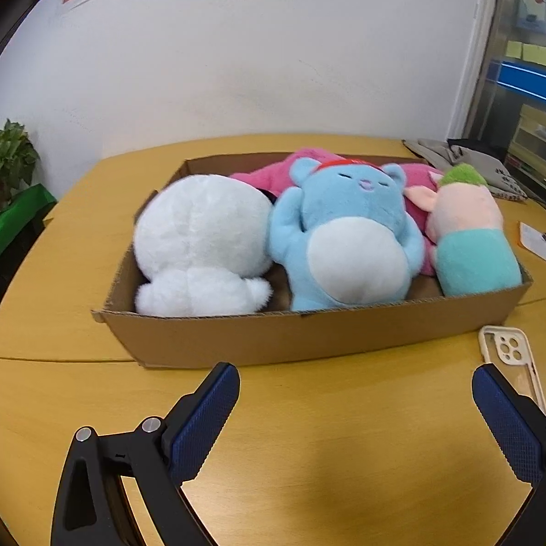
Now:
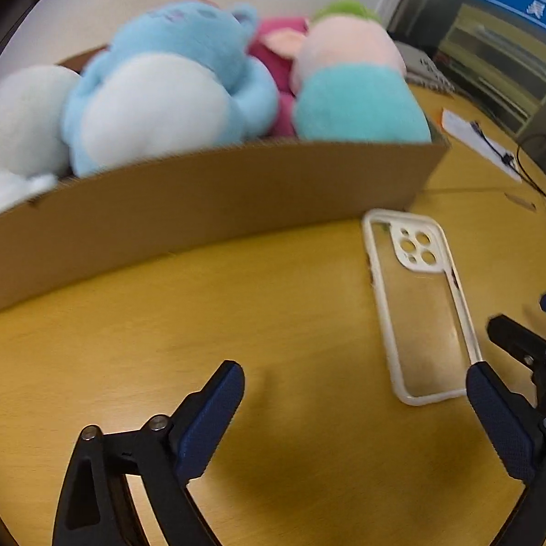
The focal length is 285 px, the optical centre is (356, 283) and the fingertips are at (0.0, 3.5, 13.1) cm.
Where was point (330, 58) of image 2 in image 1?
[461, 223]
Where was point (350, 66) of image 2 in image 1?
[474, 230]
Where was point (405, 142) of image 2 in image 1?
[508, 287]
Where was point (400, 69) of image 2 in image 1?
[501, 227]
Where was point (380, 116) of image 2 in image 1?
[494, 270]
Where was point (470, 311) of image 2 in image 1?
[543, 389]
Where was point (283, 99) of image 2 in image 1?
[426, 244]
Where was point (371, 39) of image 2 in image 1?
[484, 206]
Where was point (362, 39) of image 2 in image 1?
[479, 207]
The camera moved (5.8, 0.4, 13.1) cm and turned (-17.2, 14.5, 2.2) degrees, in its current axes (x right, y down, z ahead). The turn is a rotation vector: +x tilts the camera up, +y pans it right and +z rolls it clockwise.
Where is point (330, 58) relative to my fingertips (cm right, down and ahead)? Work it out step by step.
In image 1: (461, 223)
Lens distortion: too large to triangulate
Estimated depth: about 16.5 cm
Right of the camera: about -2.0 cm
Down from the camera: about -17.0 cm
Offset = (right, down, depth) - fingertips = (-2.0, -17.0, 16.5) - (0.0, 3.5, 13.1) = (-2.0, -20.5, 3.4) cm
Is that point where the fingertips would close? no
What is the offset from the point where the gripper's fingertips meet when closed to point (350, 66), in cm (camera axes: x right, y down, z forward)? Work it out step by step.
In image 1: (474, 230)
Lens distortion: too large to triangulate
Estimated depth: about 16.3 cm
Right of the camera: about -0.4 cm
Down from the camera: about -15.8 cm
Offset = (right, down, depth) - fingertips = (-0.4, -15.8, 16.3) - (0.0, 3.5, 13.1) = (-0.4, -19.3, 3.2) cm
Is that point where the fingertips would close? no
